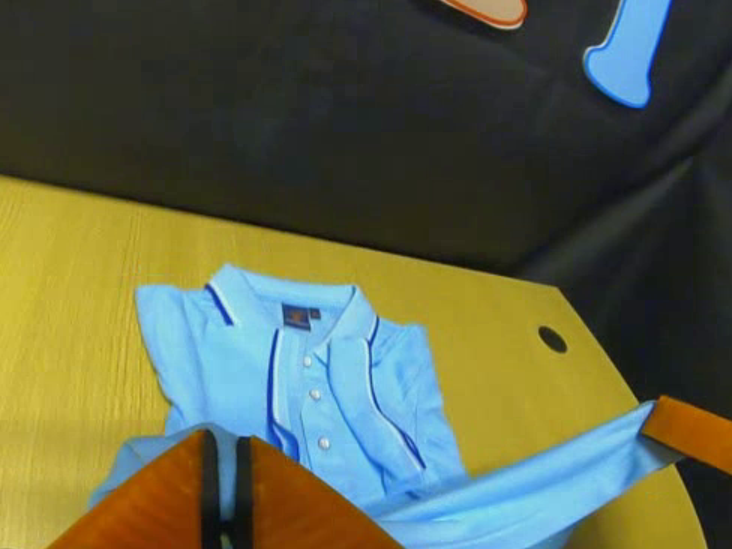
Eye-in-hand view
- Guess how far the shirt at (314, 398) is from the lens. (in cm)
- The shirt at (314, 398) sits about 33.2 cm away.
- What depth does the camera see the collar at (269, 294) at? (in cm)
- The camera is 40.4 cm from the collar at (269, 294).
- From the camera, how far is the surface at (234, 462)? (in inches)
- 4.7 in.
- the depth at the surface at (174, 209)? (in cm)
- About 44.8 cm from the camera.
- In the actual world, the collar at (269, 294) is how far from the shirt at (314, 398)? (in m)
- roughly 0.118 m
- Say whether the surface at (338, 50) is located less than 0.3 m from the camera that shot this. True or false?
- False
